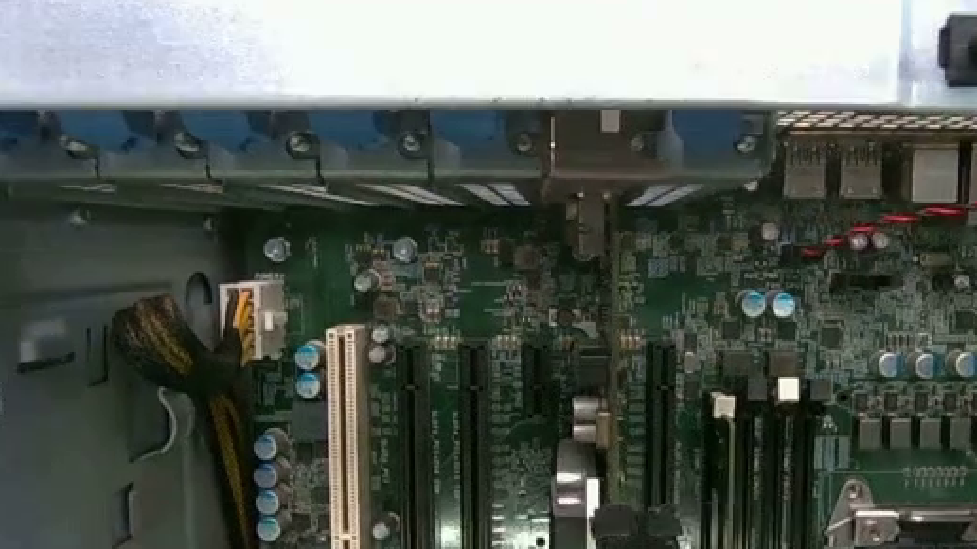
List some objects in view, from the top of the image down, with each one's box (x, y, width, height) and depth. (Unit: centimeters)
- white power connector: [218, 278, 70, 82]; 22.5 cm
- blue capacitor: [738, 290, 31, 30]; 24.1 cm
- blue capacitor: [769, 292, 28, 28]; 24.1 cm
- blue capacitor: [293, 341, 33, 30]; 23.7 cm
- blue capacitor: [871, 350, 32, 29]; 24.3 cm
- blue capacitor: [295, 371, 27, 28]; 23.8 cm
- blue capacitor: [252, 428, 36, 34]; 24.0 cm
- blue capacitor: [252, 458, 38, 30]; 24.0 cm
- blue capacitor: [256, 488, 26, 27]; 24.0 cm
- blue capacitor: [256, 511, 34, 32]; 24.2 cm

